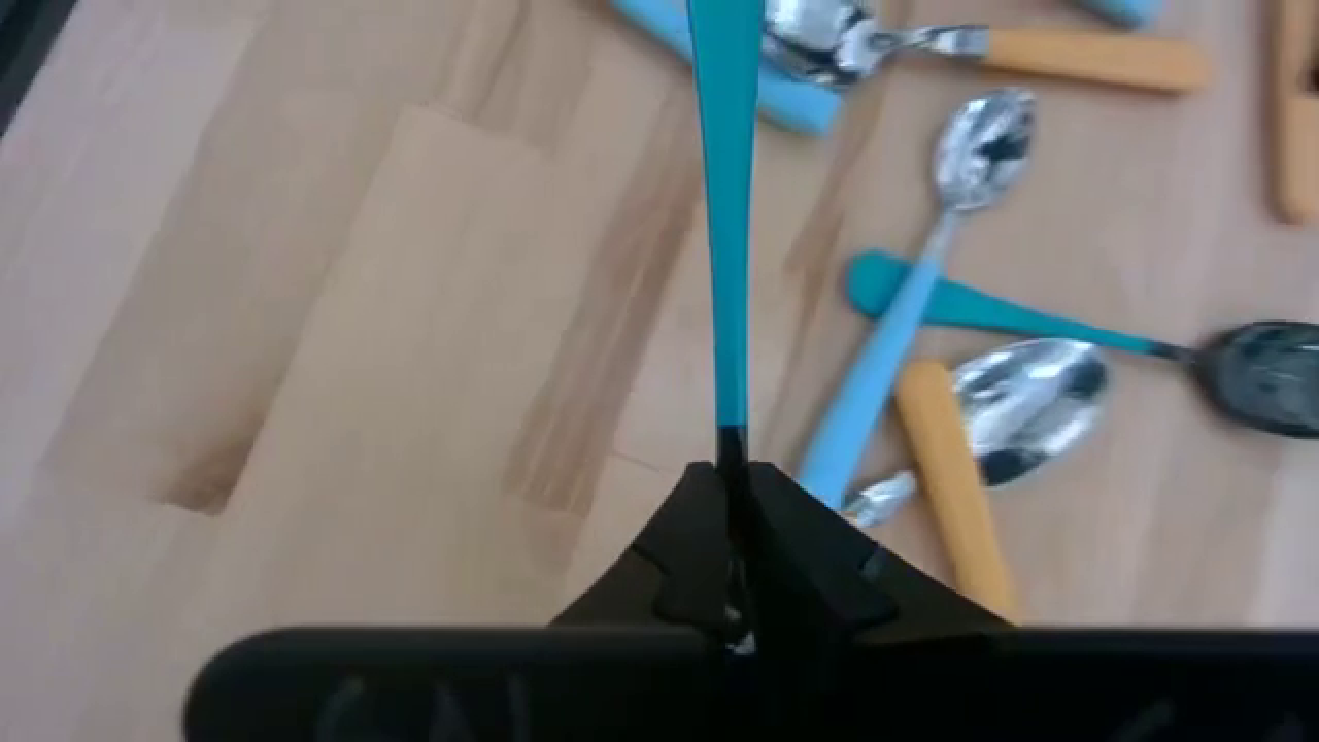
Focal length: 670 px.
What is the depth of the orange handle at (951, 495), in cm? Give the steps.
Physical size ≈ 1.7 cm
Opposite edges: (931, 502), (982, 487)
Size in the image = sqrt((982 - 931)^2 + (502 - 487)^2) = 53 px
Distance = focal length * physical size / size in the image = 670 * 1.7 / 53 = 21.5 cm
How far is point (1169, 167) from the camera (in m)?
0.245
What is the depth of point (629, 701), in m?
0.035
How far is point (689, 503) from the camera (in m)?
0.088
